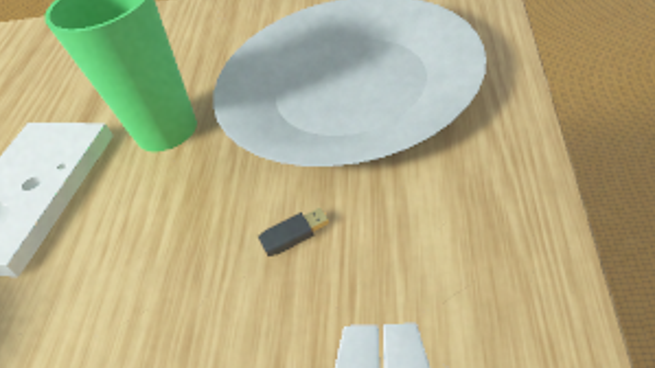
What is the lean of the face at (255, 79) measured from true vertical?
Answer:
72 degrees.
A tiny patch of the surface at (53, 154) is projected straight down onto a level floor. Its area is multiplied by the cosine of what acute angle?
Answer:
1 degree.
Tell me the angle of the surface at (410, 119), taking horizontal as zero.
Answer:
17 degrees.
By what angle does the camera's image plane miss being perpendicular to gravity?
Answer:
46 degrees.
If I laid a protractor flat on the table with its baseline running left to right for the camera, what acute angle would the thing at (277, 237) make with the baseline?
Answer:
25 degrees.
